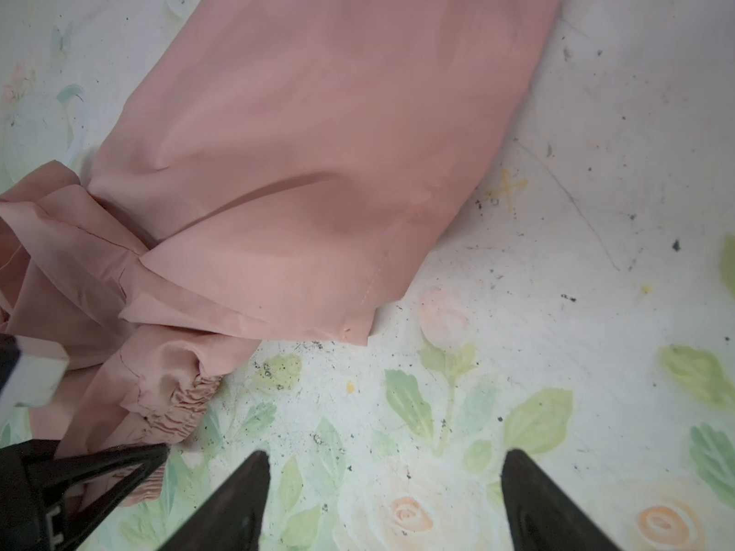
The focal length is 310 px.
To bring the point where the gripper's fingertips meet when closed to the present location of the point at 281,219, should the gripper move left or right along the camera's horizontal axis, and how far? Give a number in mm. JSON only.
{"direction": "left", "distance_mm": 59}

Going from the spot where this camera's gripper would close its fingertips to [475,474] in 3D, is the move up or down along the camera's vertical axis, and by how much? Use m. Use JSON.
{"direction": "down", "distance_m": 0.072}

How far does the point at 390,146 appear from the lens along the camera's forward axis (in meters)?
0.213

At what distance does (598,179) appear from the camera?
178 mm

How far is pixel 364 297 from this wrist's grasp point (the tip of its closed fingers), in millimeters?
112

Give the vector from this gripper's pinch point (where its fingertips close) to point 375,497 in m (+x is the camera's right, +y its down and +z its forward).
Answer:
(0.002, 0.105, 0.137)

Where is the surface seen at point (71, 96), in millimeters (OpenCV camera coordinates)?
(-343, -195, 394)

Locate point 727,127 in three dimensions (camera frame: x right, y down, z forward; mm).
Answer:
(192, -74, 156)

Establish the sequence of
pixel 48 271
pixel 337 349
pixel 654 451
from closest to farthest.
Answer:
pixel 654 451 → pixel 337 349 → pixel 48 271

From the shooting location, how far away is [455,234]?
21.1cm

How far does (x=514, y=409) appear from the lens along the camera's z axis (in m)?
0.192

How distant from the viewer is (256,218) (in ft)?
0.683

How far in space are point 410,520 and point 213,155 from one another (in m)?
0.301

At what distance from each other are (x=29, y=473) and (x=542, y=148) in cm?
36.7

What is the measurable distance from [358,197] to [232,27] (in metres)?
0.169

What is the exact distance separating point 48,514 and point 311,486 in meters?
0.160

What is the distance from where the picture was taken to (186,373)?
251mm

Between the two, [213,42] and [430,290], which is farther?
[213,42]

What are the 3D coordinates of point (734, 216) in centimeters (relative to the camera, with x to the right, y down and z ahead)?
(19.5, -3.0, 15.3)

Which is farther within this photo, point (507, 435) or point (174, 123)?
point (174, 123)

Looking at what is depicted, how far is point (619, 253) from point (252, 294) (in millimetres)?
230

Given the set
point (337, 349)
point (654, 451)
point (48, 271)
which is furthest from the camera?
point (48, 271)

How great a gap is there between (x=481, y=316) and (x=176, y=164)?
0.877 feet

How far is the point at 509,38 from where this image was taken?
19.4cm

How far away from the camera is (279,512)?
0.264m

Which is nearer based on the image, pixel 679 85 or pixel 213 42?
pixel 679 85

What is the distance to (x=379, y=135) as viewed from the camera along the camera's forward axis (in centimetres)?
21.6
